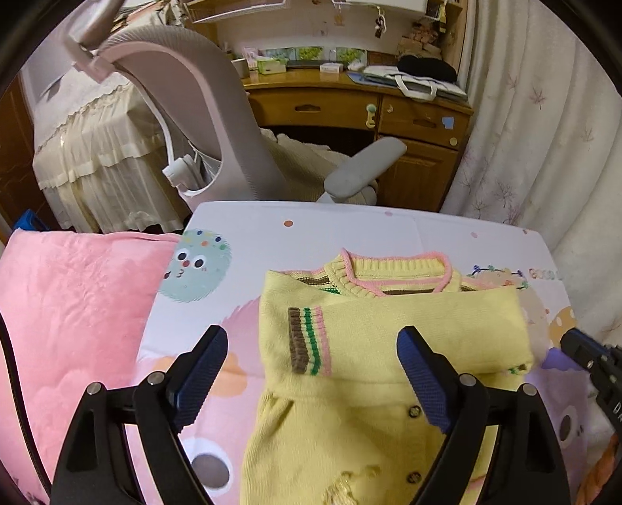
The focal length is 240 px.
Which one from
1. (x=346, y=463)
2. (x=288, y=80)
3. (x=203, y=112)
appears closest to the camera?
(x=346, y=463)

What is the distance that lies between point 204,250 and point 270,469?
281mm

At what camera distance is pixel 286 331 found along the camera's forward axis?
223 millimetres

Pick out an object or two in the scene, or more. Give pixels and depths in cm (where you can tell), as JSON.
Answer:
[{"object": "cartoon-print bed sheet", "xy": [349, 229], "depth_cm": 33.4}, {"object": "striped cuff", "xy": [308, 339], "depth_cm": 21.7}, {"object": "yellow knitted cardigan", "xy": [390, 344], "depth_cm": 21.1}, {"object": "pink quilt", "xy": [69, 312]}, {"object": "wooden desk", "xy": [390, 118], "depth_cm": 73.0}, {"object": "grey office chair", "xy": [200, 126]}]

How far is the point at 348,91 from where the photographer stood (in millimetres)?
680

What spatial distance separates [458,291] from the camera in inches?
9.98

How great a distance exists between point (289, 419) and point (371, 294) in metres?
0.158

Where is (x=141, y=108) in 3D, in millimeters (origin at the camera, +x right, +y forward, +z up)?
(-725, 721, 634)

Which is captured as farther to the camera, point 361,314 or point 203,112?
point 203,112

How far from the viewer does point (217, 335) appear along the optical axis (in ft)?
0.321

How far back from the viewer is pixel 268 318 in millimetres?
232

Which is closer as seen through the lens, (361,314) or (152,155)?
(361,314)

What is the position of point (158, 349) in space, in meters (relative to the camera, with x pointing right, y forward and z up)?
(-0.178, 0.227, -0.111)

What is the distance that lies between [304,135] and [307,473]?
94.2 cm

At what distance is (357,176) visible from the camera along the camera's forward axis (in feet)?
1.323

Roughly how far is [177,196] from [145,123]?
0.434 m

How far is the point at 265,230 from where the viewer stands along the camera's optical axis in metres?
0.335

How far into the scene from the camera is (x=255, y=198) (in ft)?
1.375
